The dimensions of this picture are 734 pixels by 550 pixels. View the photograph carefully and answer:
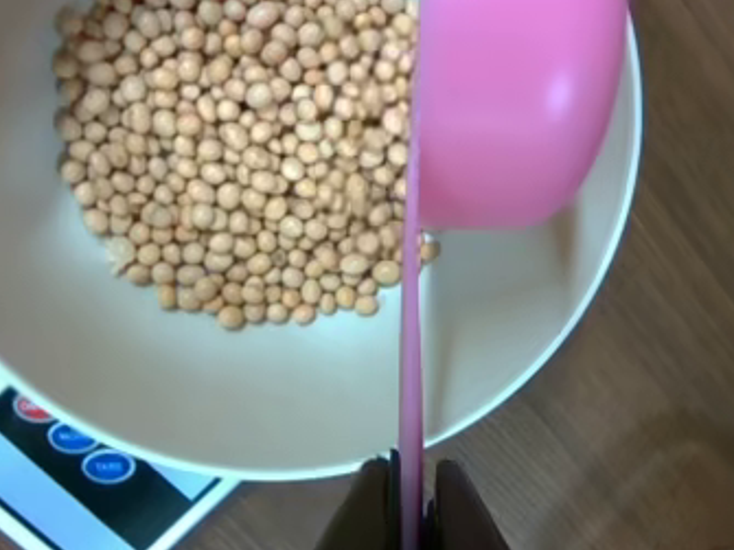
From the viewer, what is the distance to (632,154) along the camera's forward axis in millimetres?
173

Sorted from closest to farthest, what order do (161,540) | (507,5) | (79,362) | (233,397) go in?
(507,5), (79,362), (233,397), (161,540)

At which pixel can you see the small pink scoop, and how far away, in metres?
(520,38), 0.105 metres

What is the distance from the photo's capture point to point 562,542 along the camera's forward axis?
296mm

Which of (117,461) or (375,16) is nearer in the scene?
(375,16)

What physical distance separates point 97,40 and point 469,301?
0.128 metres

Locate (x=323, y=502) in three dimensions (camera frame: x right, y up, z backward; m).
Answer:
(-0.016, -0.085, -0.272)

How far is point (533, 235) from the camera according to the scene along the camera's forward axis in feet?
0.660

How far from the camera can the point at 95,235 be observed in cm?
20.5

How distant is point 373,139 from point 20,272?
0.103m

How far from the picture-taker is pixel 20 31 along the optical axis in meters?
0.183

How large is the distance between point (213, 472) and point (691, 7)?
26.6cm

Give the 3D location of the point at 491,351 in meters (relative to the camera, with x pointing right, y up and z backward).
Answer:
(0.033, -0.020, -0.186)

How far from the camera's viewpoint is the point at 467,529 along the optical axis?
73mm

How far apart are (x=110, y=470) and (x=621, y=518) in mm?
205

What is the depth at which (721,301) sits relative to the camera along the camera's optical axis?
0.304 meters

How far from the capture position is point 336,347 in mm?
215

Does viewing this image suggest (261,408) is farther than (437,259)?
No
